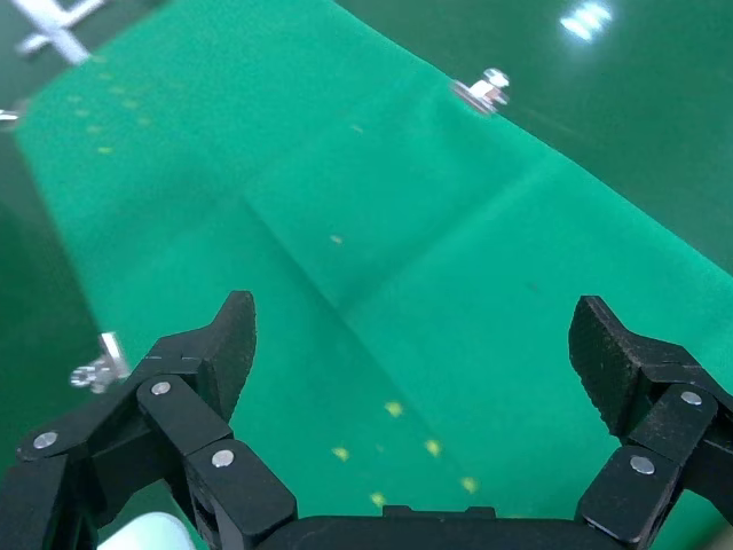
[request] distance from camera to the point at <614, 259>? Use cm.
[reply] Around 50.2 centimetres
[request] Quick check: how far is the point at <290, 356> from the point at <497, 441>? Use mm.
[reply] Around 241 millimetres
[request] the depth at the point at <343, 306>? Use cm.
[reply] Around 57.0 centimetres
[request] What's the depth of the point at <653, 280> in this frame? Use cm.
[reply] Around 48.5 centimetres
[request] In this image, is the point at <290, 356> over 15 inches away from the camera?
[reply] Yes
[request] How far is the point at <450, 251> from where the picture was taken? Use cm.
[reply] Around 55.7 centimetres
